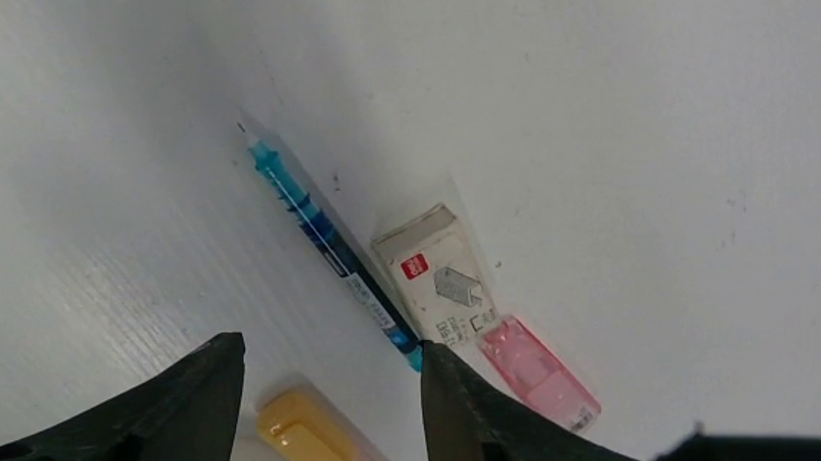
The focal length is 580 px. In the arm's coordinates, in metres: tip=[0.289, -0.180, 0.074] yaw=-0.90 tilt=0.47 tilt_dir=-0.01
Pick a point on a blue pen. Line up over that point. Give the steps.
Blue pen: pixel (319, 229)
Going straight down, the gripper lands at: (279, 247)
Error right in the image ≈ 0.013 m
Error up in the image ≈ 0.008 m
Image right, in the arm's axes = (cos(yaw), sin(yaw)) = (cos(-0.90), sin(-0.90)) = (0.622, -0.783)
Image up, in the arm's axes = (-sin(yaw), cos(yaw)) = (0.783, 0.622)
Move = error right * image right + error up * image up = 0.013 * (0.622, -0.783) + 0.008 * (0.783, 0.622) = (0.014, -0.005) m
Goal = tip + move = (0.289, -0.180) + (0.014, -0.005) = (0.303, -0.185) m
Length of the move = sqrt(0.014^2 + (-0.005)^2) = 0.015 m
Lined up to begin with (within 0.02 m)? 0.015 < 0.02, so yes
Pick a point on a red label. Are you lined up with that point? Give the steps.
Red label: pixel (415, 265)
Going straight down, the gripper lands at: (279, 247)
Error right in the image ≈ 0.044 m
Error up in the image ≈ -0.006 m
Image right, in the arm's axes = (cos(yaw), sin(yaw)) = (cos(-0.90), sin(-0.90)) = (0.622, -0.783)
Image up, in the arm's axes = (-sin(yaw), cos(yaw)) = (0.783, 0.622)
Move = error right * image right + error up * image up = 0.044 * (0.622, -0.783) + (-0.006) * (0.783, 0.622) = (0.023, -0.038) m
Goal = tip + move = (0.289, -0.180) + (0.023, -0.038) = (0.312, -0.218) m
Length of the move = sqrt(0.023^2 + (-0.038)^2) = 0.044 m
Lined up (within 0.02 m)? 0.044 >= 0.02, so no
